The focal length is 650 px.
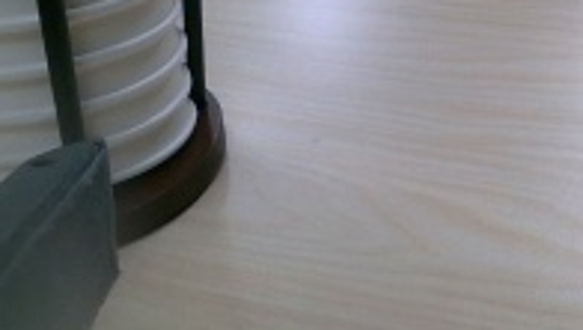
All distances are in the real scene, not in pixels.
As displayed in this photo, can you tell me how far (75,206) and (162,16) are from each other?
0.378ft

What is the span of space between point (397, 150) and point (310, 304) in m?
0.078

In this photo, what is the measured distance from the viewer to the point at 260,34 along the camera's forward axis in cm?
32.5

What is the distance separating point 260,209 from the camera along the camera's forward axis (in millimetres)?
211

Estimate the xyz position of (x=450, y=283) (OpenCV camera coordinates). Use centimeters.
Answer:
(4.4, 3.3, 17.8)

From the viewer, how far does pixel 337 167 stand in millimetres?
226

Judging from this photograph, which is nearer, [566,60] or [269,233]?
[269,233]

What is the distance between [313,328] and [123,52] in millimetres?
92

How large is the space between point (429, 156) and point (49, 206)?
16.6 cm

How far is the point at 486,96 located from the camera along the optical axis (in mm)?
259

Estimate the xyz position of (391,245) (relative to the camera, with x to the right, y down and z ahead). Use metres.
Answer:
(0.030, 0.024, 0.193)

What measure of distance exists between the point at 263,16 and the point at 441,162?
6.21 inches

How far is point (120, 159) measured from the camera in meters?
0.196

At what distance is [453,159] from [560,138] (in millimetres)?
42

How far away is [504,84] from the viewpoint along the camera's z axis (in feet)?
0.872

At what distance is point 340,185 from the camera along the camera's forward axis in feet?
0.714

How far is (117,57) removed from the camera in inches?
7.09

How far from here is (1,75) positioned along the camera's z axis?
17.0 cm

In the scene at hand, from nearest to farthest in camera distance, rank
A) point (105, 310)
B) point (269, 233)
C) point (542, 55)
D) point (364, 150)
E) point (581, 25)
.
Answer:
point (105, 310) < point (269, 233) < point (364, 150) < point (542, 55) < point (581, 25)

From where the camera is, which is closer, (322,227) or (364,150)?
(322,227)

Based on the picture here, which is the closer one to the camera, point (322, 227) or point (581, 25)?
point (322, 227)

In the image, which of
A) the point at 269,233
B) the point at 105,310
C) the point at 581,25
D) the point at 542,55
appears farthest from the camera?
the point at 581,25

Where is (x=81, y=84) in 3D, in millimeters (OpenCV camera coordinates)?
(-58, -22, 179)
